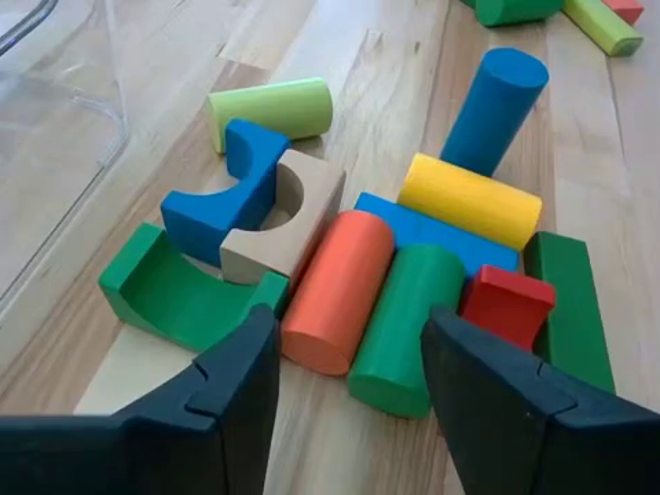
Which way should the yellow cylinder at x=446, y=191 slide to reach the nearer side edge of the photo, right or left?
right
If the orange wooden cylinder at x=336, y=296 and the yellow cylinder at x=446, y=191 traded places in a tray, with the yellow cylinder at x=446, y=191 moving to where the orange wooden cylinder at x=336, y=296 is, which way in the image would the yellow cylinder at x=446, y=191 move, right or left?
left
Suppose the blue cylinder at x=510, y=81 is centered in the frame; which way should the camera turn to center the orange wooden cylinder at x=336, y=296 instead, left or right?
left
